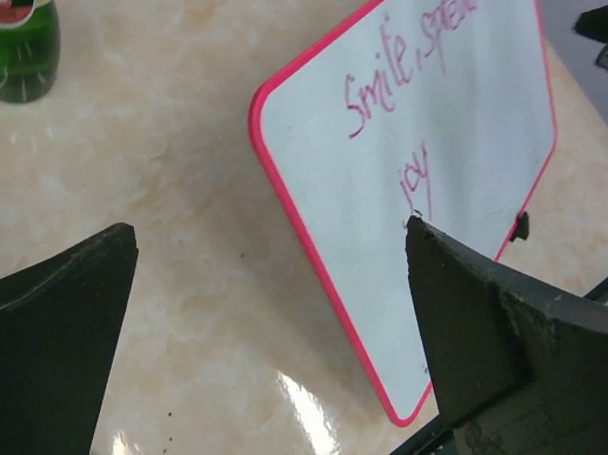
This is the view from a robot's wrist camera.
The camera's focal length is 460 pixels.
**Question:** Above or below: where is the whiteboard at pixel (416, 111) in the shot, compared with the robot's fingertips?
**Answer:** The whiteboard at pixel (416, 111) appears above the robot's fingertips in the shot.

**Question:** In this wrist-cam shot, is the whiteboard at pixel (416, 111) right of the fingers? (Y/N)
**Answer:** Y

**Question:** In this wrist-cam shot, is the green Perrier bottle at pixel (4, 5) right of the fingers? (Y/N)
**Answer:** N

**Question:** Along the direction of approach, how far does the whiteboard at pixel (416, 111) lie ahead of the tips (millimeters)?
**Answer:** Looks like 169 millimeters.

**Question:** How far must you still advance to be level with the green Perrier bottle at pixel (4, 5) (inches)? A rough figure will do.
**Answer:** Approx. 7 inches.

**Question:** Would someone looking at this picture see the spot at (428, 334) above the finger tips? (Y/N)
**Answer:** N.

